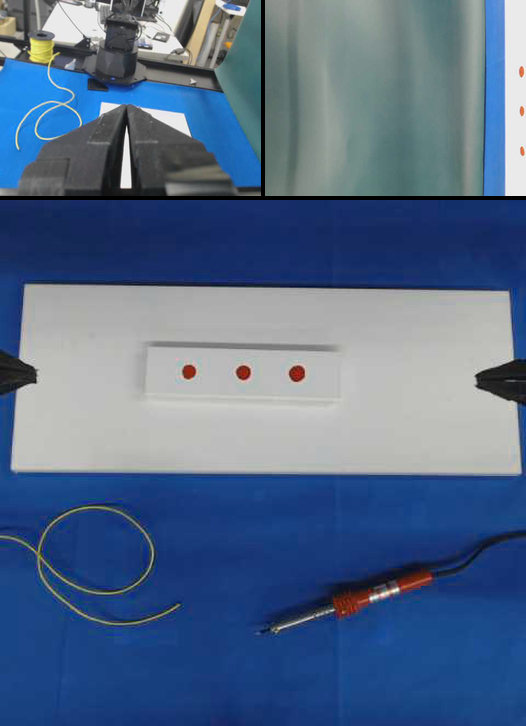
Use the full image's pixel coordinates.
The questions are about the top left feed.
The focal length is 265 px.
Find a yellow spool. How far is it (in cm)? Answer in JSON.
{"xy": [42, 45], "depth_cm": 78.3}
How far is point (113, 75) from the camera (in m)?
0.742
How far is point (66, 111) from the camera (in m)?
0.616
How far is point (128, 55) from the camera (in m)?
0.713
